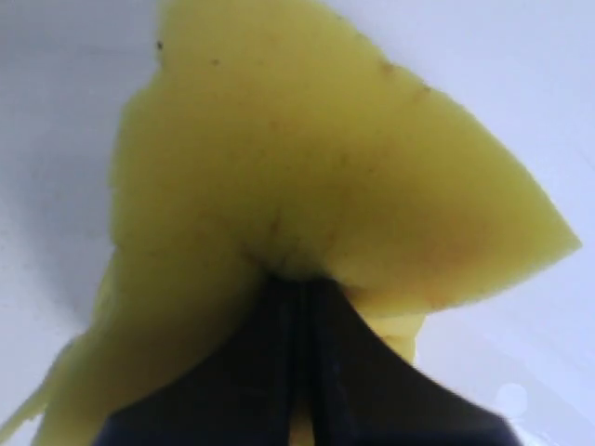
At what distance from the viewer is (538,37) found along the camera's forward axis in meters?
0.154

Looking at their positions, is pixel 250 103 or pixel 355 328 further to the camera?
pixel 250 103

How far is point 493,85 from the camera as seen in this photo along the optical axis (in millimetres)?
153

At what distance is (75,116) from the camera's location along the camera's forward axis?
13.4 centimetres

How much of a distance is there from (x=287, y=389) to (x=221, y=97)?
0.278 ft

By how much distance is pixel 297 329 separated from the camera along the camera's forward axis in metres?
0.106

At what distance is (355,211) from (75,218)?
82mm

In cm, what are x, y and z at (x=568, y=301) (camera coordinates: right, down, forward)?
(9.2, 3.3, 15.6)

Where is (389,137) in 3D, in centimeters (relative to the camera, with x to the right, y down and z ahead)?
(2.7, -2.0, 13.6)

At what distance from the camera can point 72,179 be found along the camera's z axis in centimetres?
13.5

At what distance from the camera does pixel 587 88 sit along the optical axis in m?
0.156

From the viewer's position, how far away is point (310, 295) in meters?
0.104

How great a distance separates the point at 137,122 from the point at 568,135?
5.45 inches

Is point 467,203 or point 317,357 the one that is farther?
point 467,203

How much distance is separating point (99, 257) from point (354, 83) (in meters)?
0.090

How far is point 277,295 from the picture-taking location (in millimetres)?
103

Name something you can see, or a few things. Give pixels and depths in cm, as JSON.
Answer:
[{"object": "sponge", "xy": [307, 158], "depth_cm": 13.0}]
